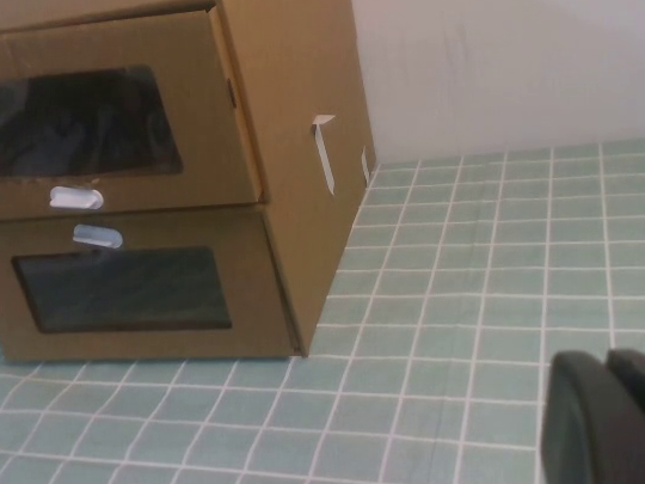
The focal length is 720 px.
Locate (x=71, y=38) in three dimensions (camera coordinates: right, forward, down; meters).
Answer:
(-0.160, 0.469, -0.130)

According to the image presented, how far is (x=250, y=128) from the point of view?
486 millimetres

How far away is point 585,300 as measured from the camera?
1.852ft

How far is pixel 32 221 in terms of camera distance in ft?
1.859

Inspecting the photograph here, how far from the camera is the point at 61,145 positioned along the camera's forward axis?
1.701 feet

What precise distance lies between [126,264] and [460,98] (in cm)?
41.2

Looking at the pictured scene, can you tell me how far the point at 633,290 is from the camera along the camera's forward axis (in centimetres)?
56.2

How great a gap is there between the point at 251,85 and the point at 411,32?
33.2 cm

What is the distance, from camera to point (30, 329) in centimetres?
63.7

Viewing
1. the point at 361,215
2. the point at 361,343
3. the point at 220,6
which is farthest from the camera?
the point at 361,215

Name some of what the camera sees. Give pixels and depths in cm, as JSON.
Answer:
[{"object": "white wall", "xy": [523, 56], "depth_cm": 74.8}]

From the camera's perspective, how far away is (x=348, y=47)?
734 millimetres

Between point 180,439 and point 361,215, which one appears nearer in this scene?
point 180,439

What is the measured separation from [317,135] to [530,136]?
11.38 inches

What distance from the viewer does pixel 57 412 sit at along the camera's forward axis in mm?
588

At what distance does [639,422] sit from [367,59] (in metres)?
0.738

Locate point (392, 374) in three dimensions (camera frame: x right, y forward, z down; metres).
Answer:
(0.053, 0.539, 0.100)

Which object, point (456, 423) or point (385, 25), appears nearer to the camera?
point (456, 423)
